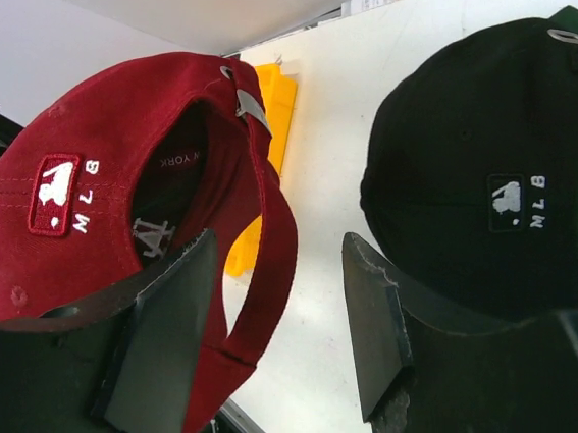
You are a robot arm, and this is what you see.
Query: If you ran np.fliplr on the photo, which side would the dark red hat seen at (147, 157) appear on, right or left?
Result: right
Query: A person facing toward the camera: which side of the black hat seen at (482, 206) is the dark red hat seen at (147, 157) on for them, right or left?
Result: right
Query: Which direction, right or left, would the black hat seen at (482, 206) travel in this view if relocated to the gripper's other side?
Result: left
